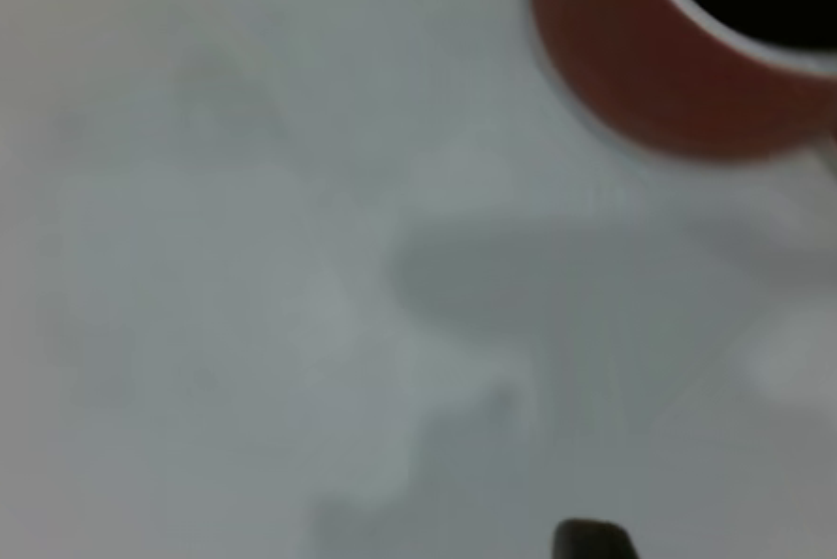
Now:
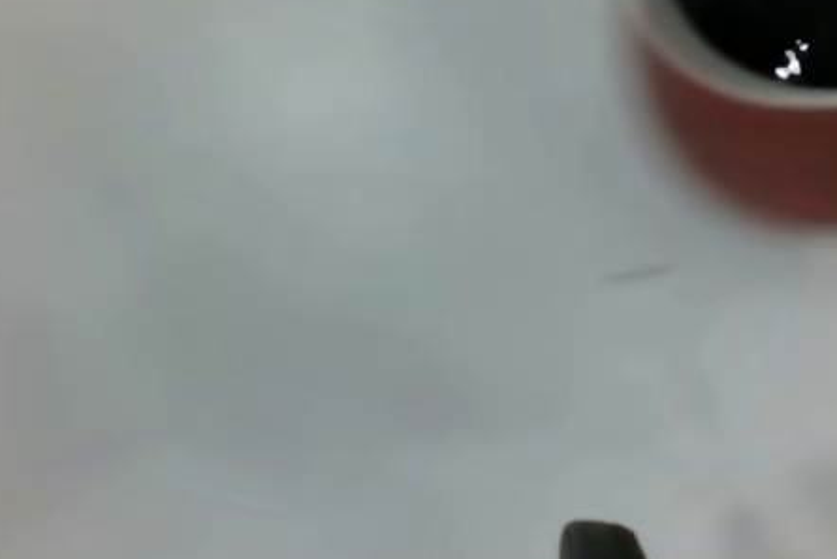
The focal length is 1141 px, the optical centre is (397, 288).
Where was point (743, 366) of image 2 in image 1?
out of view
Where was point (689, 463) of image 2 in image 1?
out of view
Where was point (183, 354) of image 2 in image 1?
out of view
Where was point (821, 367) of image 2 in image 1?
out of view
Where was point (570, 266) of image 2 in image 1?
out of view
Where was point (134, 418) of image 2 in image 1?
out of view
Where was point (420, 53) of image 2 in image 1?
out of view
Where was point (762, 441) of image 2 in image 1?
out of view
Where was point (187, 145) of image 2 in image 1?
out of view
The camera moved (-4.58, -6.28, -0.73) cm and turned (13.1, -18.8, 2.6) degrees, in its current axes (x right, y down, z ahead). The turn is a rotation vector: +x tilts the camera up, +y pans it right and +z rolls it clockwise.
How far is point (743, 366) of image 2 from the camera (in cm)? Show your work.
Match in image 1: out of view, so can't triangulate
Depth by eye ≈ 32.4 cm
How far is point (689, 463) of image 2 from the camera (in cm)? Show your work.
Match in image 1: out of view, so can't triangulate
Depth by eye ≈ 32.4 cm
